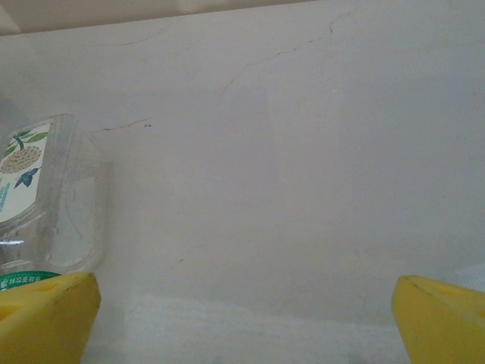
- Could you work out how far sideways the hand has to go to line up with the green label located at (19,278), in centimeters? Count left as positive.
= 10.7
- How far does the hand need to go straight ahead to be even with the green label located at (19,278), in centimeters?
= 3.5
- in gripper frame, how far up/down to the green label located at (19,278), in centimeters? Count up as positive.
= -3.2
